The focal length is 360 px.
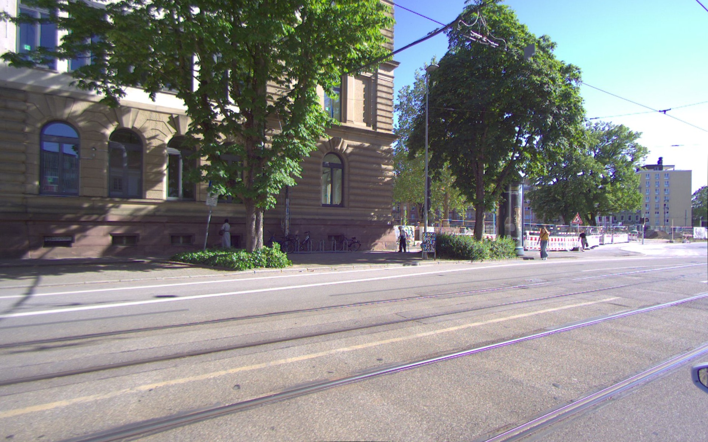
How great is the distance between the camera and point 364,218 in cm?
2158

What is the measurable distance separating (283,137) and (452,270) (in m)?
7.20

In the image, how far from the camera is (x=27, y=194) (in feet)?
46.0

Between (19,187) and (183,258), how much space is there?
685 cm

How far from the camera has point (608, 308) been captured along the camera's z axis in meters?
6.62

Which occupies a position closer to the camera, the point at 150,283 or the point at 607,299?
the point at 607,299

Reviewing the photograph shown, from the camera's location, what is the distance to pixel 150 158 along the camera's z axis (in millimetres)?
16241

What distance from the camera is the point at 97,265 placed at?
11859 mm

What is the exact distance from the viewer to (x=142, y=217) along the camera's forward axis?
15.9 meters

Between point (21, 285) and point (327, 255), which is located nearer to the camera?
point (21, 285)

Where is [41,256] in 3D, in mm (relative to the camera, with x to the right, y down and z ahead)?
(-11469, 1167, 13197)

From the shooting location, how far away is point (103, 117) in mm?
15359

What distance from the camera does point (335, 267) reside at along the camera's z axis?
12.8 meters

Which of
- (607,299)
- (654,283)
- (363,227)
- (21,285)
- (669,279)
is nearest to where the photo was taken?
(607,299)

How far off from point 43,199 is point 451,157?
1820cm

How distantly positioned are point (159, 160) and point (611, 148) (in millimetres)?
75293

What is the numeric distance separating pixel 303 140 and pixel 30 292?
10206 mm

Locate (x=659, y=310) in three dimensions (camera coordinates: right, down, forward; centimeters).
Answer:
(549, 151, 658)

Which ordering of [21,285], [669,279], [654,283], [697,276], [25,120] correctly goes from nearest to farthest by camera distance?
[21,285]
[654,283]
[669,279]
[697,276]
[25,120]

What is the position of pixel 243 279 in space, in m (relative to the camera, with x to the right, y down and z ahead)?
(-3.05, 1.44, 9.75)

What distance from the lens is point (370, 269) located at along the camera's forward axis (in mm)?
12430

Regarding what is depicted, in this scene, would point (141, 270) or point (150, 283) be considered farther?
point (141, 270)

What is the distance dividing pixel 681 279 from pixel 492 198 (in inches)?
376
